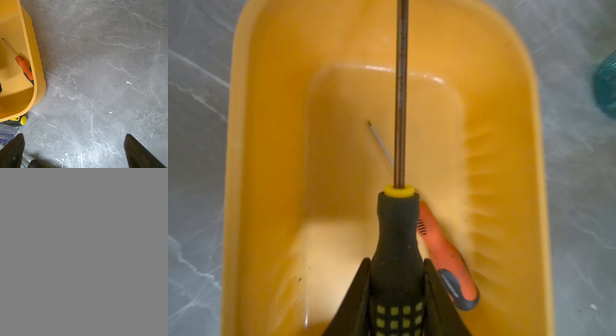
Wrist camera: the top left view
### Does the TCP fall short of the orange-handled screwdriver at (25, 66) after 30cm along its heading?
no

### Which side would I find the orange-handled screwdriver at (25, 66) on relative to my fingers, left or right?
left

